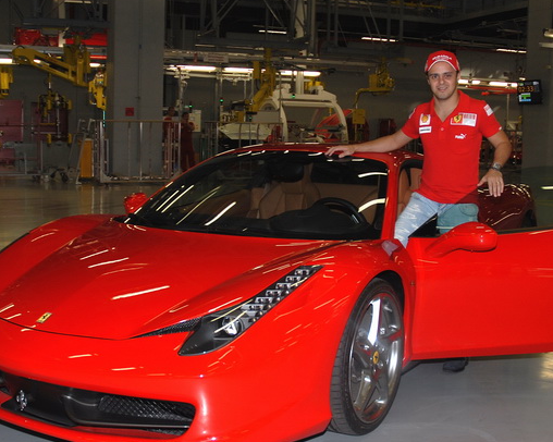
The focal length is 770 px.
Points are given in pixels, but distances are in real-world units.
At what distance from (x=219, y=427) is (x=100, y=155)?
15.2 m

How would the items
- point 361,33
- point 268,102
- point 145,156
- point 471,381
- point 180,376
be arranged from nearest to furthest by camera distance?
1. point 180,376
2. point 471,381
3. point 145,156
4. point 268,102
5. point 361,33

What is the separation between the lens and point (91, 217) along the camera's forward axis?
14.6 feet

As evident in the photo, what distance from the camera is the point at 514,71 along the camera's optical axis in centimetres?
3585

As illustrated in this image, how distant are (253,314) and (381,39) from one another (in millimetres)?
20574

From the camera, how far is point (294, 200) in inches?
166

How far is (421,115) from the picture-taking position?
4184 millimetres

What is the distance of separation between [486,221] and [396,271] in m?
1.64

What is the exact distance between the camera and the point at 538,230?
3.69 m

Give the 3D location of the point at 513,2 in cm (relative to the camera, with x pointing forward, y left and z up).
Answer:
(2548, -794, 732)

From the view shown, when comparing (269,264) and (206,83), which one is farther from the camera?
(206,83)

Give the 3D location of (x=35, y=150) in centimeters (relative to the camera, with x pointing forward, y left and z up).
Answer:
(2049, 634, 185)

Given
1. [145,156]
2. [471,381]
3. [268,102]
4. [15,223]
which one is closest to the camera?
[471,381]

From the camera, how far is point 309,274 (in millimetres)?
2988

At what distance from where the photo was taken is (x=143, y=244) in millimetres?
3584

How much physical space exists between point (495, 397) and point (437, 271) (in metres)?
0.74

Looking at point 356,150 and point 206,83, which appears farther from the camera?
point 206,83

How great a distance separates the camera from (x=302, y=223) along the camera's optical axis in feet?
12.0

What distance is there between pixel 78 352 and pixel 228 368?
0.53 meters

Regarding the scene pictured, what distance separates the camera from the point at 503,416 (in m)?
3.52

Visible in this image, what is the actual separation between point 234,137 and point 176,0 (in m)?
6.35

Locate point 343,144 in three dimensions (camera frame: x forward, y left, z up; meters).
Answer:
(4.25, -0.37, 0.42)

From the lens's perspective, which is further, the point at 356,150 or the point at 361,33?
the point at 361,33
